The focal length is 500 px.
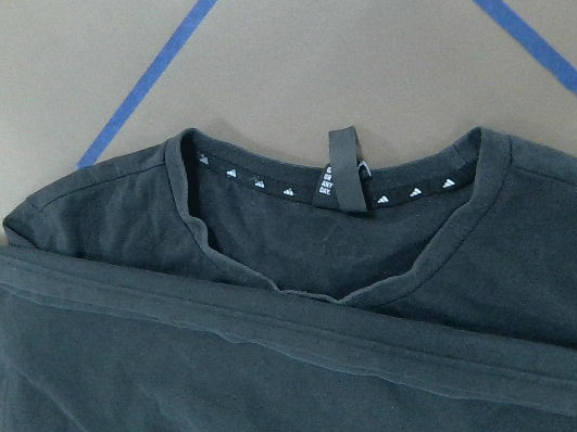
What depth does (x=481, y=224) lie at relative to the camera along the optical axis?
0.294m

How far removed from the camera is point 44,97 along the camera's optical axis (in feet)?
1.159

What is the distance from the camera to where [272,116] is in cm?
31.7

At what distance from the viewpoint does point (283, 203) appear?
32.0 cm

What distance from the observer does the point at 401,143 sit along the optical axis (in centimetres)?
30.1

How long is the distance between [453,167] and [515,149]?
0.033m

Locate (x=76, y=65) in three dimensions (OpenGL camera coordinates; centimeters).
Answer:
(-14.7, 10.4, -34.3)

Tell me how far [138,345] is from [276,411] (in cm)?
10.7

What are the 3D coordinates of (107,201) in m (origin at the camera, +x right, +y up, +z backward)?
(-0.129, 0.010, -0.352)

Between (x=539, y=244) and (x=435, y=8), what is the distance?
0.145 metres

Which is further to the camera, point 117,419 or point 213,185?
point 117,419

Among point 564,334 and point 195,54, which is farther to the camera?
point 195,54

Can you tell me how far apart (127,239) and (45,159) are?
87 mm

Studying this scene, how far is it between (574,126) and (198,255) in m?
0.236

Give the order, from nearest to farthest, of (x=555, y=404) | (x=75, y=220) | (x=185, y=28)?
(x=555, y=404) → (x=185, y=28) → (x=75, y=220)

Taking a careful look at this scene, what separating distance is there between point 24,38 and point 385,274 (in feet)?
0.975

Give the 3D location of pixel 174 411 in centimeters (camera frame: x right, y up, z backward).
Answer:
(-8.1, -14.0, -35.5)

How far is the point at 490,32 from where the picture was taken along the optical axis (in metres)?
0.280

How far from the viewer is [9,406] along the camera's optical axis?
0.396 metres

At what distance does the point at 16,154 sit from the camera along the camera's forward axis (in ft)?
1.205

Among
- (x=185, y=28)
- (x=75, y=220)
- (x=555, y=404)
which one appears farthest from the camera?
(x=75, y=220)

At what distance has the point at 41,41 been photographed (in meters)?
0.346

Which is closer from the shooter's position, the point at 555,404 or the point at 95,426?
the point at 555,404
